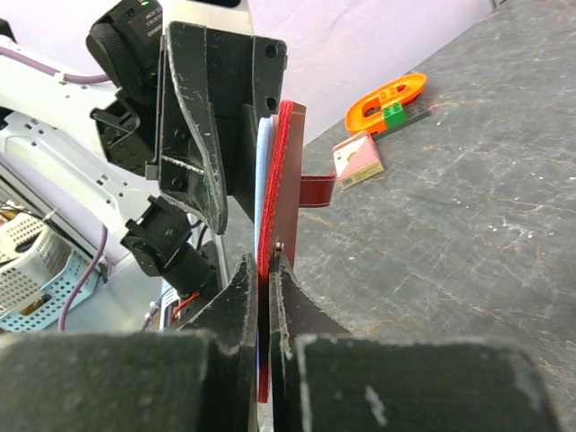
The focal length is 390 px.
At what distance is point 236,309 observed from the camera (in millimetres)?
90

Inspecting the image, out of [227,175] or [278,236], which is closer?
[278,236]

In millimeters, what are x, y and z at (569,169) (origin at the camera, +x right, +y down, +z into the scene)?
(268, -44, 382)

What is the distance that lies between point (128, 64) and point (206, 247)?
41.3 centimetres

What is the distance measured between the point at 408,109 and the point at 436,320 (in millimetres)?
388

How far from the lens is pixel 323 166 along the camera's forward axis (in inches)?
26.30

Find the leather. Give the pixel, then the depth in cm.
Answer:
(264, 265), 12.1 cm

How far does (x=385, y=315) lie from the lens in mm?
372

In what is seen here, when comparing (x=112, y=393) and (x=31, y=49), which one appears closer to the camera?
(x=112, y=393)

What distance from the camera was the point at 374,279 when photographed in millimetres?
413

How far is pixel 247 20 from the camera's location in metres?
0.232

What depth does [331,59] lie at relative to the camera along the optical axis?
0.789 m

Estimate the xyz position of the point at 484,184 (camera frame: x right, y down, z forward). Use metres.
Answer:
(0.213, -0.035, 0.430)

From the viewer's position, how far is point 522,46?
0.599 m

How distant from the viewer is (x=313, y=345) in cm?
3.4

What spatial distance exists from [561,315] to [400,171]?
11.12 inches

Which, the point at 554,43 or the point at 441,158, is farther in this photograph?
the point at 554,43

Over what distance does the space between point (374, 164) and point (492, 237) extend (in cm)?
21.4
